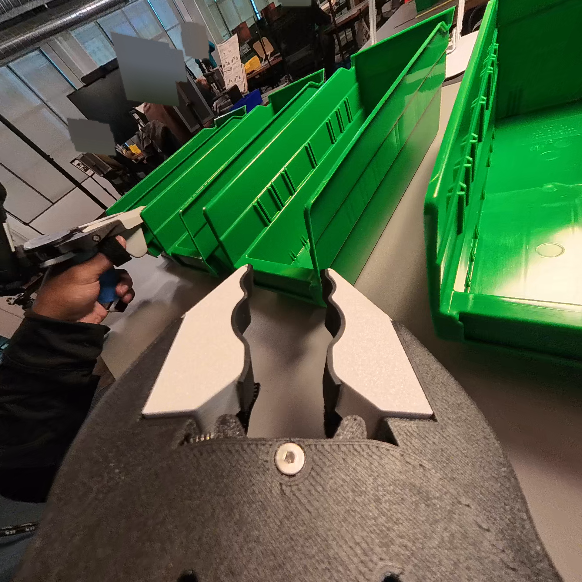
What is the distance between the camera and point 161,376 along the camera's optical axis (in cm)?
7.1

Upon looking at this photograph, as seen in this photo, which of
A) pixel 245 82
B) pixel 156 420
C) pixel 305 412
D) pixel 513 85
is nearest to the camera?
pixel 156 420

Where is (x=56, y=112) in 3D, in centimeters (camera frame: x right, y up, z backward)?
(-445.3, 338.3, -463.1)

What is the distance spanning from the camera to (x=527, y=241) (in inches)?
6.56

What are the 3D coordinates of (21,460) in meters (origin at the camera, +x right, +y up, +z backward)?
(-0.294, -0.186, -0.267)

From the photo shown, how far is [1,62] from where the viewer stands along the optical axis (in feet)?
13.164

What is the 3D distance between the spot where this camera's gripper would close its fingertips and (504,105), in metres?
0.296

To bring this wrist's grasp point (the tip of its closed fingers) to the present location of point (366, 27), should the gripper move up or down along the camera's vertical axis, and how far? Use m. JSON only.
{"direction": "up", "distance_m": 3.375}

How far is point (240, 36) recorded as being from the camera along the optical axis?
4.879 m

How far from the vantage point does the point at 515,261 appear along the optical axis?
16.2 centimetres

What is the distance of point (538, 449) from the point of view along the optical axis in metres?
0.109

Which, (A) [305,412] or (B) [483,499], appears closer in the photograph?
(B) [483,499]

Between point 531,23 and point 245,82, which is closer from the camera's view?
point 531,23

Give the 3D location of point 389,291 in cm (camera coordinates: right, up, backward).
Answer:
(7.8, 0.0, -19.2)

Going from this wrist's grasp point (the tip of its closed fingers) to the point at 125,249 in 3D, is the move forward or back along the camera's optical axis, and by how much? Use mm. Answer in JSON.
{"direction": "forward", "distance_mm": 178}

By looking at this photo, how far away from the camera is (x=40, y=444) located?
10.88 inches

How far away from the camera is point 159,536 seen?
40 millimetres

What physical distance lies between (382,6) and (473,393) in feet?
22.464

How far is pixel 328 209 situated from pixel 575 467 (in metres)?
0.162

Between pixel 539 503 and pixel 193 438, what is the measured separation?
142 mm

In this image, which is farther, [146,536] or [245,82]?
[245,82]

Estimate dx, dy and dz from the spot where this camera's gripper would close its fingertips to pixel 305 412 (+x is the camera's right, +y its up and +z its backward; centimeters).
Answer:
(1.1, -9.7, -1.1)

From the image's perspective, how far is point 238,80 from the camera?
8.235 feet

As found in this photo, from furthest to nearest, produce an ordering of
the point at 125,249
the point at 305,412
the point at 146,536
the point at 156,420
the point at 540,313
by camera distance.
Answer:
the point at 125,249 → the point at 305,412 → the point at 540,313 → the point at 156,420 → the point at 146,536

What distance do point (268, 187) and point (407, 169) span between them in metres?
0.136

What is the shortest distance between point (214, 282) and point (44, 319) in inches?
7.31

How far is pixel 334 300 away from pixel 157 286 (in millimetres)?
360
